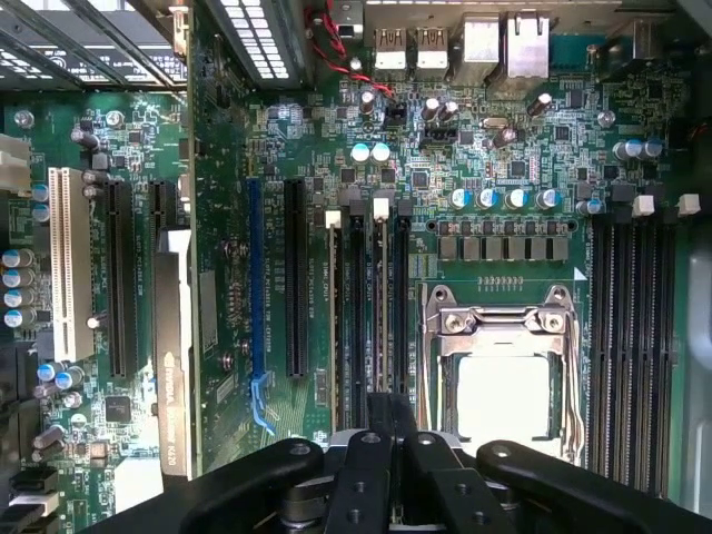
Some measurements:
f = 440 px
motherboard (x, y) ... (512,166)
estimated 3D distance, the spot at pixel (680,108) to the spot at pixel (118,422) (centimeters) ... 30.6
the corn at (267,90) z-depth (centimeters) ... Not in the image
the spot at pixel (384,211) camera distance (centimeters) ... 18.6
